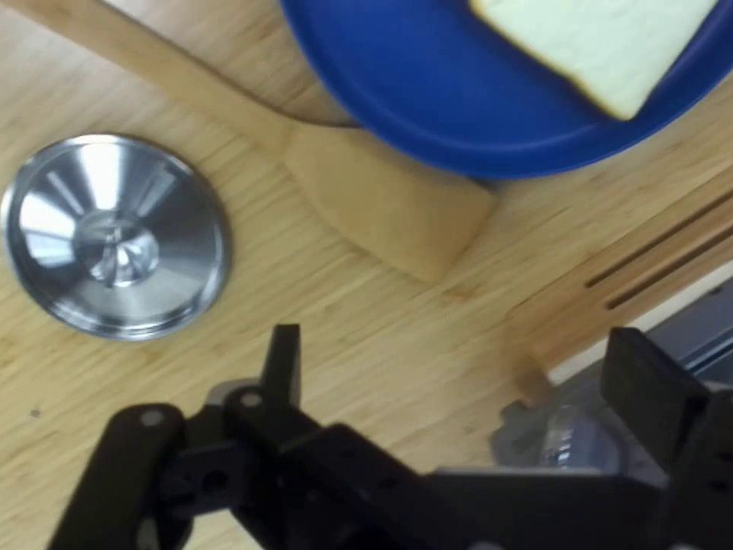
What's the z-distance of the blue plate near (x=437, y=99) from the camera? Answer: I'd say 28.6 cm.
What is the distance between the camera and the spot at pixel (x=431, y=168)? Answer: It's 29.6 cm away.
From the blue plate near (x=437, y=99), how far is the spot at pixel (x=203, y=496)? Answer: My estimate is 22.9 cm.
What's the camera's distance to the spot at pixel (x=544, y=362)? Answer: Somewhere near 31.9 cm.
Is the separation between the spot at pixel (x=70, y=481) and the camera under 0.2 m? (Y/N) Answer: N.
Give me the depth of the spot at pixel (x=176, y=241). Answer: It's roughly 30.4 cm from the lens.
